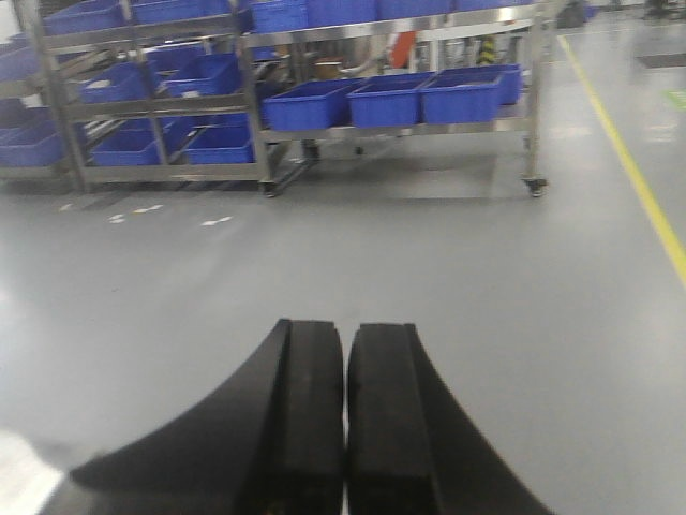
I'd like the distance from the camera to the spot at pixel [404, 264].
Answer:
7.0 feet
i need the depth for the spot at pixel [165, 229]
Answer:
9.2 feet
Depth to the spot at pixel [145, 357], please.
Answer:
5.8 feet
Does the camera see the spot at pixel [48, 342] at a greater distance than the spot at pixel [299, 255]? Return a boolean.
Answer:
False
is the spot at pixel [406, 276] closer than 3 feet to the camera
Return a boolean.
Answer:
False
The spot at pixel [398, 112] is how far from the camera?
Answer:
8.4 feet
